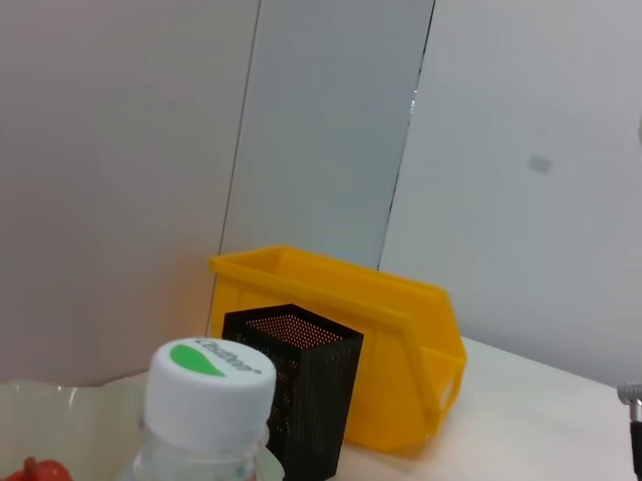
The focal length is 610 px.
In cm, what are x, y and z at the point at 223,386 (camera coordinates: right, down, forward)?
(-2.2, 3.4, 14.6)

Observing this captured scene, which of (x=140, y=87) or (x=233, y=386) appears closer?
(x=233, y=386)

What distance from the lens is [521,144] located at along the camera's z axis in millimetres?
889

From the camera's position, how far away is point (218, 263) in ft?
1.72

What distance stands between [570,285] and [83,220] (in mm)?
684

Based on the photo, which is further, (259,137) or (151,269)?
(259,137)

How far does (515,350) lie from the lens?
91.6 centimetres

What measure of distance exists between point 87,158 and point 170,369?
1.129ft

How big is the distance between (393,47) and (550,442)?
0.54 metres

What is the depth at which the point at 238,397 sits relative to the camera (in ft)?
0.48

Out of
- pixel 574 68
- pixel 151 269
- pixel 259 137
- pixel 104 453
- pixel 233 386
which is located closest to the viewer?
pixel 233 386

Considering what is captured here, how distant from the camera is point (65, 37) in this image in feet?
1.36

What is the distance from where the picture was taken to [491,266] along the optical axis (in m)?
0.92

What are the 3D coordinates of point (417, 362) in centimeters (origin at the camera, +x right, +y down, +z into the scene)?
(7.9, 9.1, 46.7)

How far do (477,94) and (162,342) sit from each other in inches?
23.36

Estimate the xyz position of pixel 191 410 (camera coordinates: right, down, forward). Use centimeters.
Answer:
(-3.0, 4.0, 14.8)

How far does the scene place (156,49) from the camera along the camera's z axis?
0.48m

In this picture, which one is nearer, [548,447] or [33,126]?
[33,126]

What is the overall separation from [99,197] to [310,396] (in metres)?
0.22

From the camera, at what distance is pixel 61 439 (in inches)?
14.99

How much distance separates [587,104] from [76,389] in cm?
75.2

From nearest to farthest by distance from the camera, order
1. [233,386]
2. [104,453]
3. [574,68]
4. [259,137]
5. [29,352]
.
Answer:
1. [233,386]
2. [104,453]
3. [29,352]
4. [259,137]
5. [574,68]

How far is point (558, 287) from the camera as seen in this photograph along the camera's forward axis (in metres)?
0.89
